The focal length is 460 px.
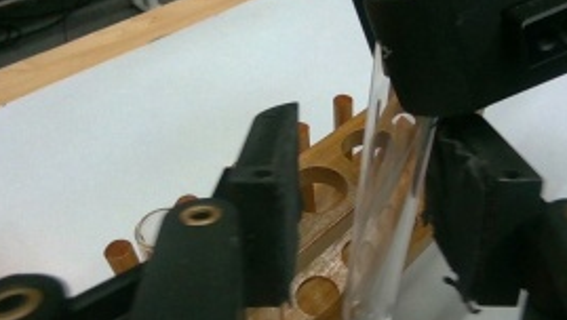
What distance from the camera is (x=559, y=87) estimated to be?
33.7cm

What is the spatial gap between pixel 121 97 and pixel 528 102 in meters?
0.31

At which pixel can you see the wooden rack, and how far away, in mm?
[338,222], 157 mm

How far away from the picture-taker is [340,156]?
0.583ft

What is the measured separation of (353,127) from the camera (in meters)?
0.19

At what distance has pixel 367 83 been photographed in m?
0.36

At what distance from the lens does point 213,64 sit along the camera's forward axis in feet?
1.28

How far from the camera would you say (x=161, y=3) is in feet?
6.01

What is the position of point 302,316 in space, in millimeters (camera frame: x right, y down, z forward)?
(9, 69, 208)

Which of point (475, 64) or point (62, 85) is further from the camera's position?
point (62, 85)

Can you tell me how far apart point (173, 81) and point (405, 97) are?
12.69 inches

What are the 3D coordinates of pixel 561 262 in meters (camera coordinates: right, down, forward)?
(0.038, 0.014, 0.060)

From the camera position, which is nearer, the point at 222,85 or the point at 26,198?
the point at 26,198

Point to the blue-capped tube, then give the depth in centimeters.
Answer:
[390, 177], 8.3 centimeters

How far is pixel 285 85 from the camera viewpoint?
36.2 centimetres

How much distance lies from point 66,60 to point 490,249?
1.496ft

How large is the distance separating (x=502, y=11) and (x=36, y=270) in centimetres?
26.8

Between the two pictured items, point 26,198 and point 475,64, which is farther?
point 26,198

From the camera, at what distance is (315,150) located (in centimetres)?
18.2
